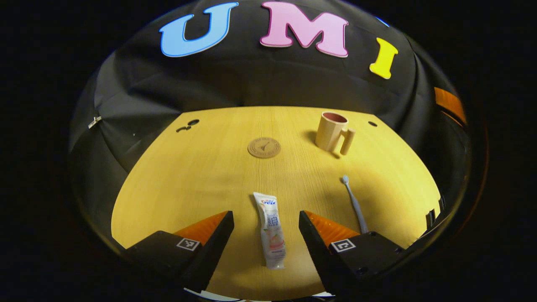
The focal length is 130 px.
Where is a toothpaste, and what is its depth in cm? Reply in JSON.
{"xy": [271, 230], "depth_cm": 18.7}
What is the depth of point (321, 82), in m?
0.45
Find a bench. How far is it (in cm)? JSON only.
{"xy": [201, 176], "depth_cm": 28.9}
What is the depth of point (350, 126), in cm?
48.3
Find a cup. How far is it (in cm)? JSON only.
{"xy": [331, 131], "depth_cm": 32.0}
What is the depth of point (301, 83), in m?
0.46
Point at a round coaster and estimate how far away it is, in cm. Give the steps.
Position in the image: (264, 147)
Endpoints: (247, 148), (280, 148)
Apparent size = 280 − 247 = 33 px
True size ≈ 9.4 cm
Distance = focal length × true size ÷ apparent size = 130 × 9.4 ÷ 33 = 37.0 cm
